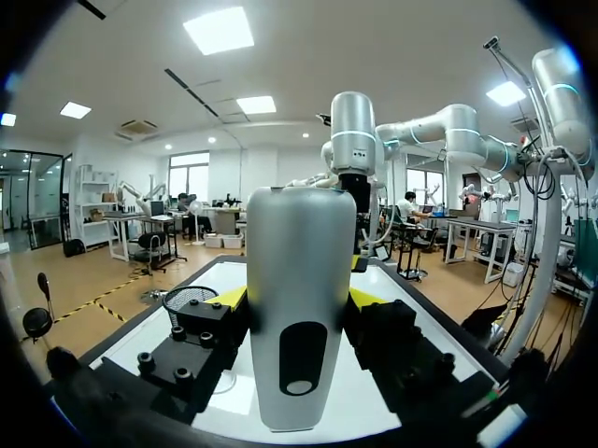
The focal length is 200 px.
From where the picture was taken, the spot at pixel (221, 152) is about seventeen feet away.
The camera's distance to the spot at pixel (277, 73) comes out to seven feet.
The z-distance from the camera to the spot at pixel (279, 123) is twelve feet.
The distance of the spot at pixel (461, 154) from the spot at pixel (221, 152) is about nineteen feet.
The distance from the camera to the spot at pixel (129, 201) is twelve feet.
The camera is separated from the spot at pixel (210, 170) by eighteen feet.
